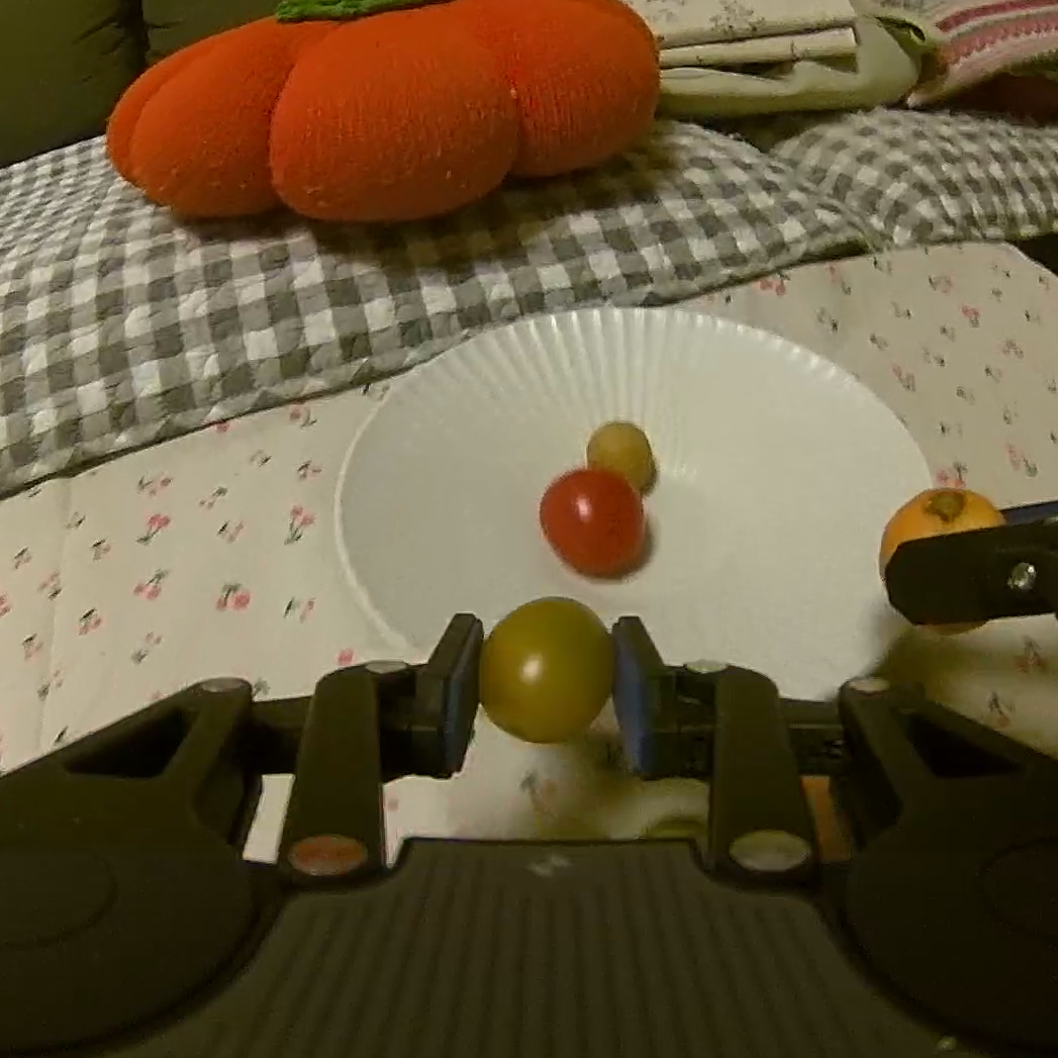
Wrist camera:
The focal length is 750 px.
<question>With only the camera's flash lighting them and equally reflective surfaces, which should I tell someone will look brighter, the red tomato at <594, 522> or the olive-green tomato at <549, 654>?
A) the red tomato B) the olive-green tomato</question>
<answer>B)</answer>
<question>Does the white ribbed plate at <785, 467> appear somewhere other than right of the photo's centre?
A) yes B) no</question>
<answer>B)</answer>
